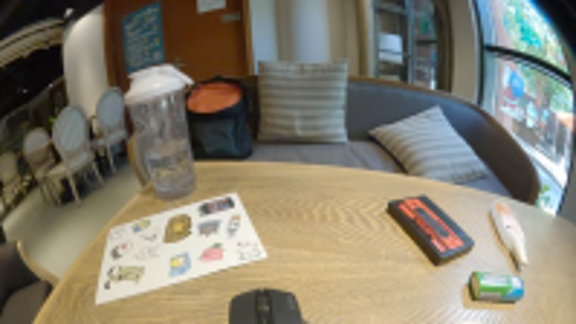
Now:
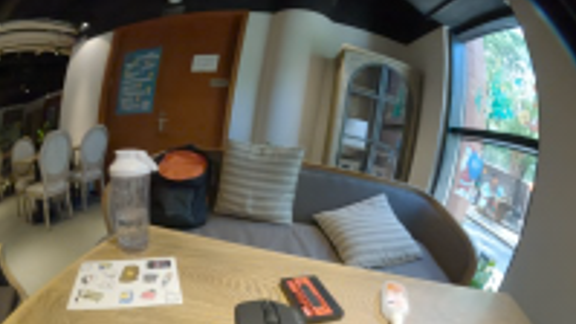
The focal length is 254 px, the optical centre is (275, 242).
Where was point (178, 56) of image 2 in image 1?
[179, 3]
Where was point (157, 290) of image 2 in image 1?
[224, 244]
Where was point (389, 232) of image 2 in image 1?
[453, 147]
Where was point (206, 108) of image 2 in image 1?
[224, 43]
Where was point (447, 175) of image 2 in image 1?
[490, 91]
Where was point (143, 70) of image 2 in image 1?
[145, 26]
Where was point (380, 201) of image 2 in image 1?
[436, 113]
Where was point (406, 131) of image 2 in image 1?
[441, 47]
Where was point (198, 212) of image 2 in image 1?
[242, 142]
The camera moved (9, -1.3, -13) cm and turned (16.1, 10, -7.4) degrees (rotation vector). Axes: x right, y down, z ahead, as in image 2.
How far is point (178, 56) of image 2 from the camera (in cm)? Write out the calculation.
Same point in image 1: (179, 3)
Lens distortion: too large to triangulate
Depth ≈ 218.4 cm
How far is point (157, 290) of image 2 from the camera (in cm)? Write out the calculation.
Same point in image 1: (224, 244)
Lens distortion: too large to triangulate
Depth ≈ 41.2 cm
